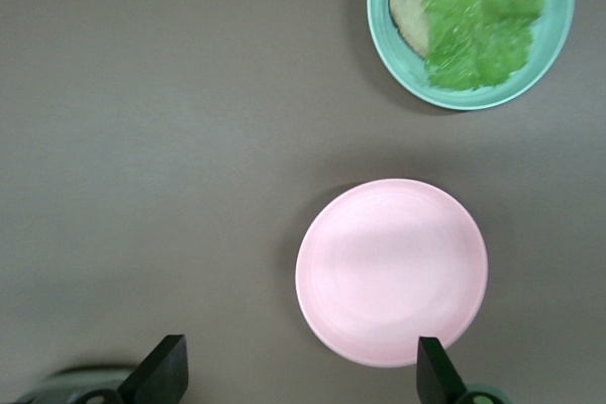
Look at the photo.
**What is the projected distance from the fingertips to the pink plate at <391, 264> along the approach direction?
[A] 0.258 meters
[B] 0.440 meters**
A

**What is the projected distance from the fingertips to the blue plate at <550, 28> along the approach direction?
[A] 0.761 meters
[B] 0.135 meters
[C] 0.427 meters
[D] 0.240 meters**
D

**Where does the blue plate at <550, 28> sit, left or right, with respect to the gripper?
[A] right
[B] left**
A

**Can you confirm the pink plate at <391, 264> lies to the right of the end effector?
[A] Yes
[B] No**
A

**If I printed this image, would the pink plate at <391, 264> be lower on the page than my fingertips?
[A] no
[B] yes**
A

